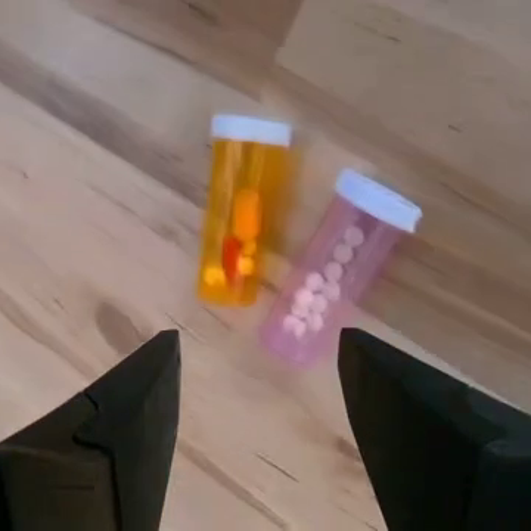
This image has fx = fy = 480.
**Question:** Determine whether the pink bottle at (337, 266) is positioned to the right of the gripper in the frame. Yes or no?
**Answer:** Yes.

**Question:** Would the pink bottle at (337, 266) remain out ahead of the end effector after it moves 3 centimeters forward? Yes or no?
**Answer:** Yes.

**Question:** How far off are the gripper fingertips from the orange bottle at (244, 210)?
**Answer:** 6.9 centimeters.

